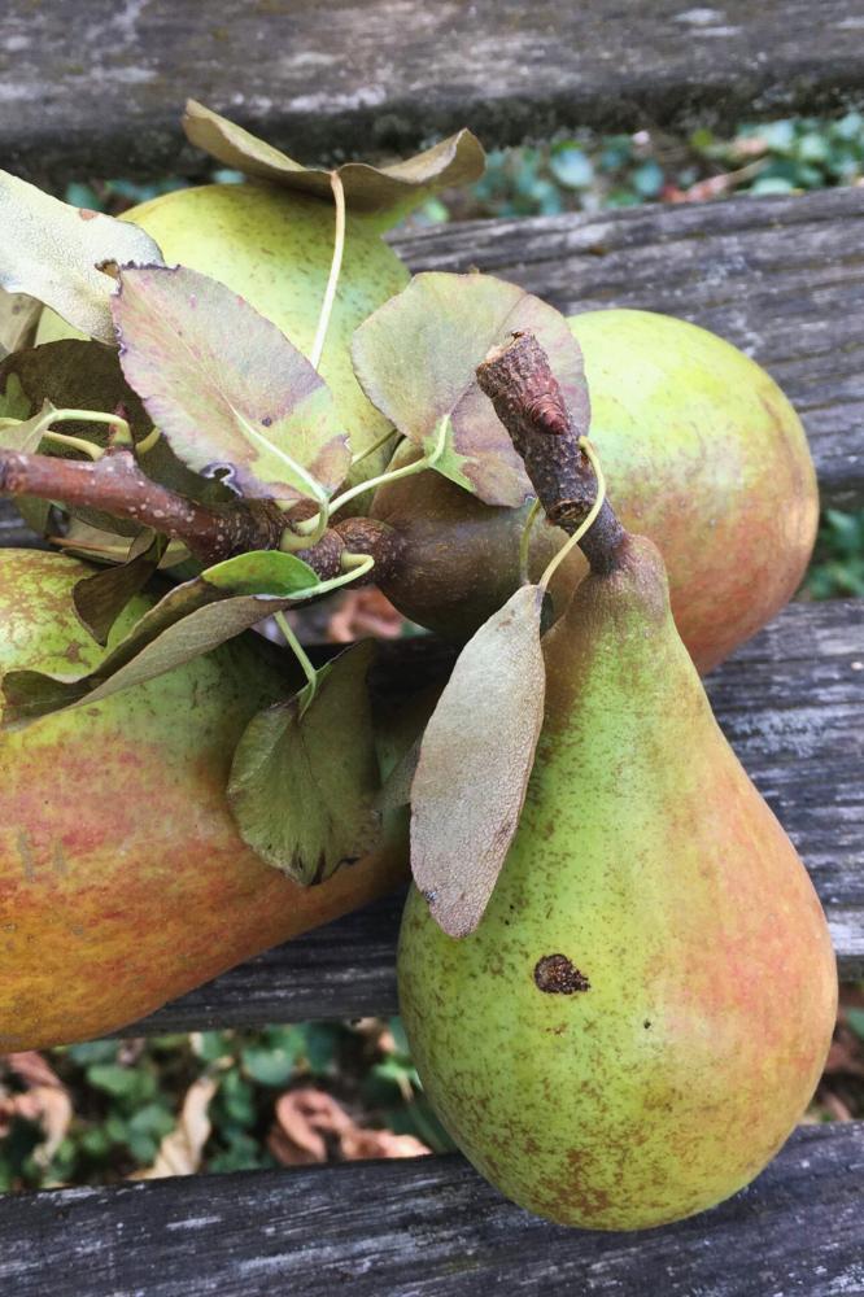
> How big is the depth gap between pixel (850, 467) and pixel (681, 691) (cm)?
9.6 centimetres
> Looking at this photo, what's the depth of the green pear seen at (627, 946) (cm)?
30.8 centimetres
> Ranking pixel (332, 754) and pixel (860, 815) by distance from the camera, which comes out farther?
Pixel (860, 815)
